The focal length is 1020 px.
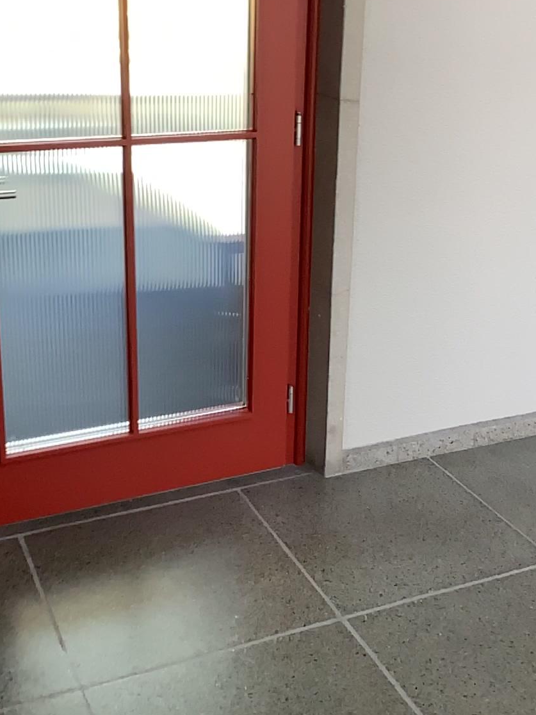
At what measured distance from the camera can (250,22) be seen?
277cm

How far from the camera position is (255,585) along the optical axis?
2.78 m

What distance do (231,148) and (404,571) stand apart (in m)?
1.27

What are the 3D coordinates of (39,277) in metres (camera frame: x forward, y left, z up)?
(2.79, 0.63, 0.22)

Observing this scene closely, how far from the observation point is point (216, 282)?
3.01 m

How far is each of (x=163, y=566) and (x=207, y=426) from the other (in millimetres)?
503

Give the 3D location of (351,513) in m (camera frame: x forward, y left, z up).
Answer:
(3.13, -0.25, -0.46)

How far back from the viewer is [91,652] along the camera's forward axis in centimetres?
250

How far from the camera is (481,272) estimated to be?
11.0 ft

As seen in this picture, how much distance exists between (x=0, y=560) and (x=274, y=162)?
1.35 metres

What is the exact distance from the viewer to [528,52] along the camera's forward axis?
10.2ft

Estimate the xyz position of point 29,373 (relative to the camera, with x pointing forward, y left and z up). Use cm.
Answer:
(290, 67, -4)

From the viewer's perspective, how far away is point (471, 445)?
3.53 metres

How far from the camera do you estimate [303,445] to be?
333cm

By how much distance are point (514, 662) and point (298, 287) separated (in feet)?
4.01

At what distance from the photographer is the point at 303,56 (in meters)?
2.85
